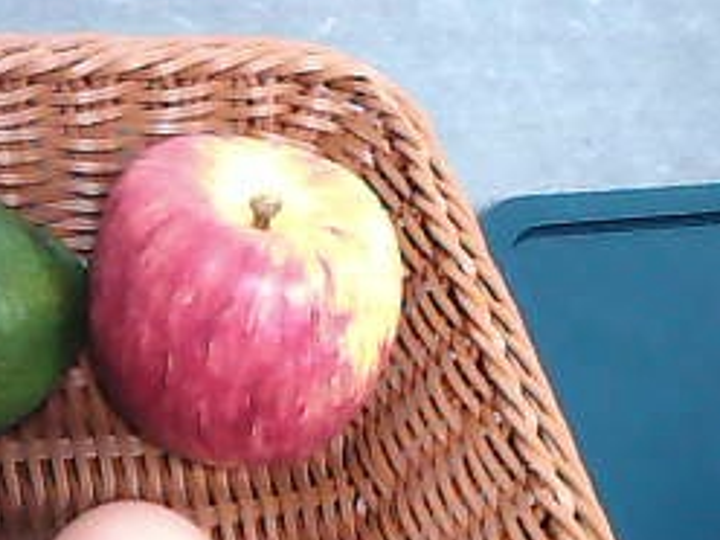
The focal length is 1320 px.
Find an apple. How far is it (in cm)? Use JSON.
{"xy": [245, 297], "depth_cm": 27.9}
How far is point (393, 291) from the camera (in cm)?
30.5
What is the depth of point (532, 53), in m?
0.475
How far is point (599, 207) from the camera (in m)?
0.432
